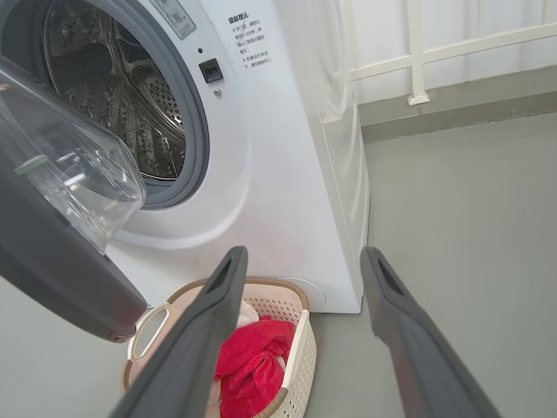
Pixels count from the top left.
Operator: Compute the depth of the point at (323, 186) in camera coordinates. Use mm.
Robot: Approx. 376 mm.
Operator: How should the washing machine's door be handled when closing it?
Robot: Swing it gently on its hinge and check that nothing is caught before pressing it shut.
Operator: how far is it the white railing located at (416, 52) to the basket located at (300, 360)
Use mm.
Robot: Approx. 1144 mm.
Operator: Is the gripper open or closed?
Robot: It is open.
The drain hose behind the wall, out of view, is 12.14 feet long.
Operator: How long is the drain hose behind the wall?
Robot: 12.14 feet
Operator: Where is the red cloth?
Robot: The red cloth is in the basket on the floor.
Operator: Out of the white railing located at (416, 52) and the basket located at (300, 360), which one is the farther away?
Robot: The white railing.
